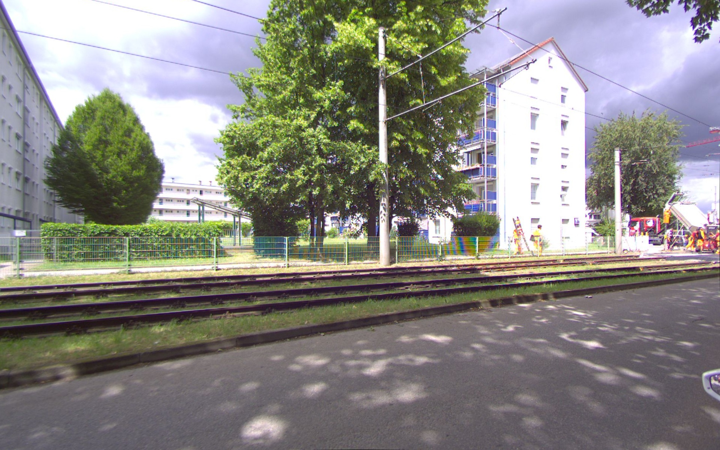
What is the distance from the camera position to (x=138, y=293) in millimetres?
8463

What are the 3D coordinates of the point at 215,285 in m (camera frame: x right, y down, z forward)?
(-3.84, 1.45, 9.60)

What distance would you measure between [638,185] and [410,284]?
5947 cm

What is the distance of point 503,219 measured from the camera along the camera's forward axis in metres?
29.2

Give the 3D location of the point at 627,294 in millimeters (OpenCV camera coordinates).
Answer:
(5867, 1426, 8179)

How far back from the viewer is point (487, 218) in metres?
24.1

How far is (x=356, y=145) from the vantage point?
51.4 feet

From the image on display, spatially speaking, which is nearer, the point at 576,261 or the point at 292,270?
the point at 292,270

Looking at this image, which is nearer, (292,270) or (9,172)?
(292,270)

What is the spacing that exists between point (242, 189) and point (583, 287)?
12.3 meters

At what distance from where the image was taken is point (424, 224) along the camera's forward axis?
3738cm

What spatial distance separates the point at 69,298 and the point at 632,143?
2567 inches

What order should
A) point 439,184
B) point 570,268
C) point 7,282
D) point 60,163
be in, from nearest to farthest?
point 7,282 < point 570,268 < point 439,184 < point 60,163

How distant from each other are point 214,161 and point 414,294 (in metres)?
12.0

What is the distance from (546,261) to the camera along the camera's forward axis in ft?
54.8

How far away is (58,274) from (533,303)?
12020mm

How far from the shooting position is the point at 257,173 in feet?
49.0

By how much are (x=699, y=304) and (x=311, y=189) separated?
13.7 m

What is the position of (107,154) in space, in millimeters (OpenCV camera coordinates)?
(-22700, -6263, 32788)

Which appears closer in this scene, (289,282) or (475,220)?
(289,282)

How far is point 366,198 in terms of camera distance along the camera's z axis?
1932 cm

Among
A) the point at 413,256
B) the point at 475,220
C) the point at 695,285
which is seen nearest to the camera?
the point at 695,285

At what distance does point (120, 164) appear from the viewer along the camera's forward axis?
102 feet
